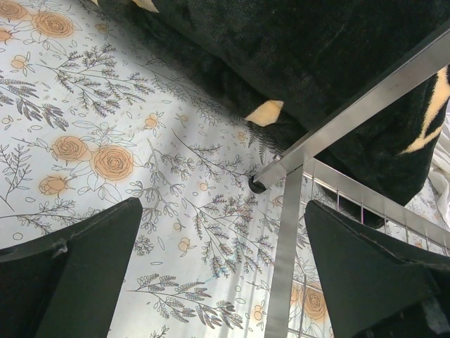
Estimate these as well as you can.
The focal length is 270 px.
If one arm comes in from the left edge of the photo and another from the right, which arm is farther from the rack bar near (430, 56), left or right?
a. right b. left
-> b.
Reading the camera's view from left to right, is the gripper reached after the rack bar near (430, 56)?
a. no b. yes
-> a.
